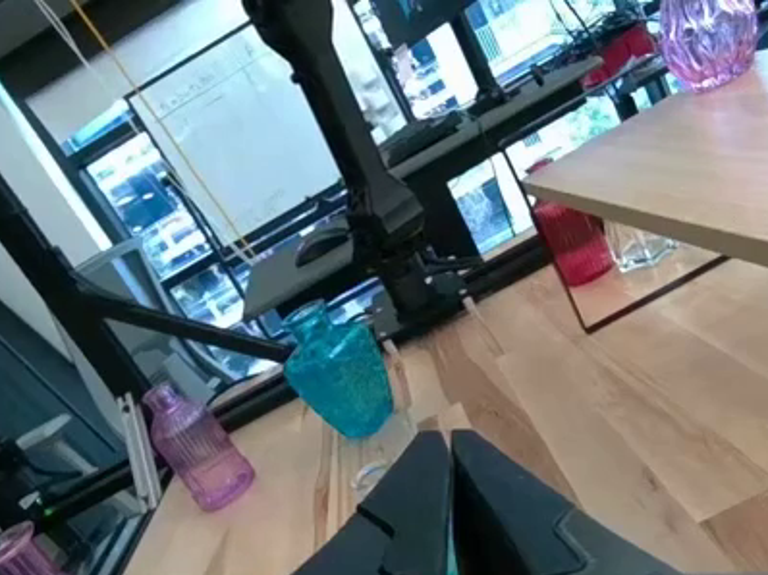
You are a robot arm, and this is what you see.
Which side of the pink vase seen at x=709, y=39 needs a block so the teal-blue vase seen at x=334, y=367 can't slide sideways into it, right or left, from the camera's view?
A: right
B: left
Answer:
B: left
A hand reaching in from which edge of the photo is more likely to knock the pink vase seen at x=709, y=39, left or right?
A: right
B: left
Answer:
A: right
